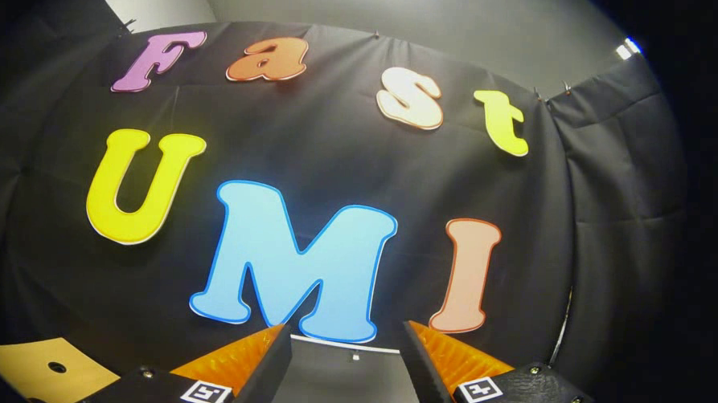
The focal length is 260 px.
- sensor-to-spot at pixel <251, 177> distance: 449 millimetres
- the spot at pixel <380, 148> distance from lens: 523 millimetres
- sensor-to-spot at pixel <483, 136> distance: 592 millimetres
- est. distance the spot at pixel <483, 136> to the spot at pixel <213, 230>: 665 millimetres
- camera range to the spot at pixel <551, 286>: 506 millimetres
